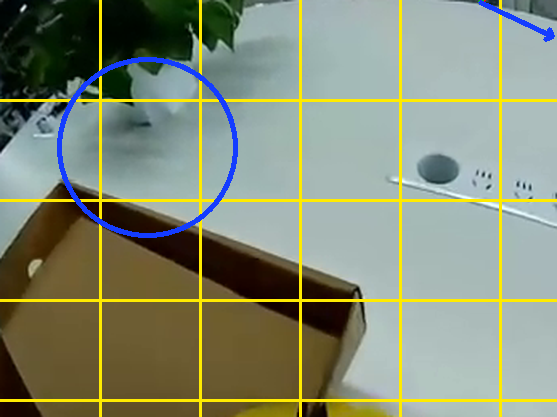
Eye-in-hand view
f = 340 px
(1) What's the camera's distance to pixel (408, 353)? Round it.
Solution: 20 cm
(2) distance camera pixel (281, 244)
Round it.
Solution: 30 cm
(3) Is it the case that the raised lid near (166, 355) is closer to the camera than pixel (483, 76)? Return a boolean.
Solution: true
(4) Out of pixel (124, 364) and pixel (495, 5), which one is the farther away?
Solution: pixel (495, 5)
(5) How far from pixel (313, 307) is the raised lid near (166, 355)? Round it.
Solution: 9 cm
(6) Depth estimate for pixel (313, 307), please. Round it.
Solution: 15 cm
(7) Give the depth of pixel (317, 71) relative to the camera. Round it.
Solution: 49 cm
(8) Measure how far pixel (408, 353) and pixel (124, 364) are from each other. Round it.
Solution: 19 cm
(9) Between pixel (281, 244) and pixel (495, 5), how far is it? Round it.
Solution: 276 cm
